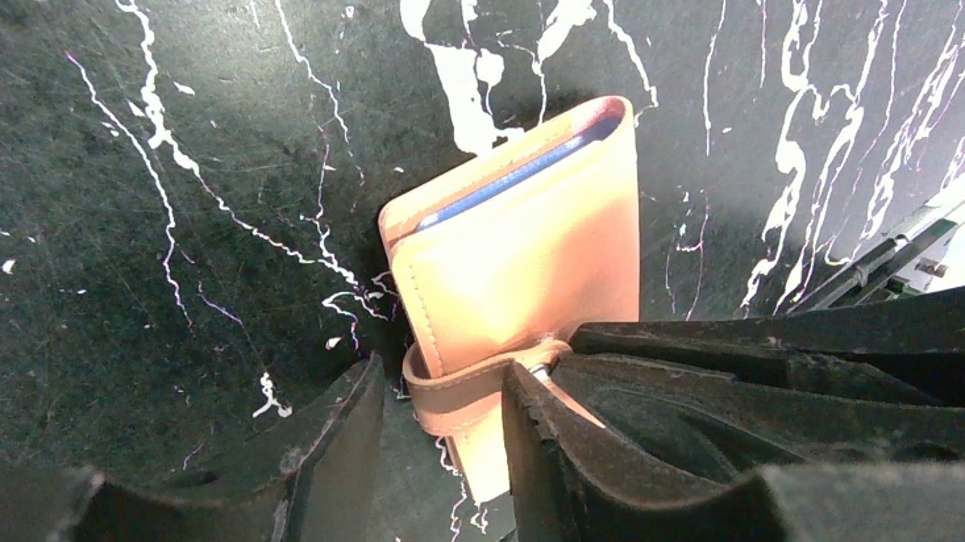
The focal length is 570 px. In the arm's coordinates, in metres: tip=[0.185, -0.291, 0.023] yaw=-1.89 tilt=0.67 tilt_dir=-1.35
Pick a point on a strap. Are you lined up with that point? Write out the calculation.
Strap: pixel (458, 397)
Going straight down, the gripper lands at: (437, 367)
Gap right in the picture ≈ 0.002 m
Gap up in the picture ≈ -0.005 m
Picture right, in the arm's axes = (cos(yaw), sin(yaw)) = (cos(-1.89), sin(-1.89)) = (-0.314, -0.949)
Picture up, in the arm's axes = (-sin(yaw), cos(yaw)) = (0.949, -0.314)
Move = gap right × picture right + gap up × picture up = 0.002 × (-0.314, -0.949) + (-0.005) × (0.949, -0.314) = (-0.005, 0.000) m
Goal = tip + move = (0.185, -0.291) + (-0.005, 0.000) = (0.180, -0.291) m
Length of the move = √((-0.005)² + 0.000²) = 0.005 m
Lined up (within 0.02 m)? 0.005 < 0.02, so yes
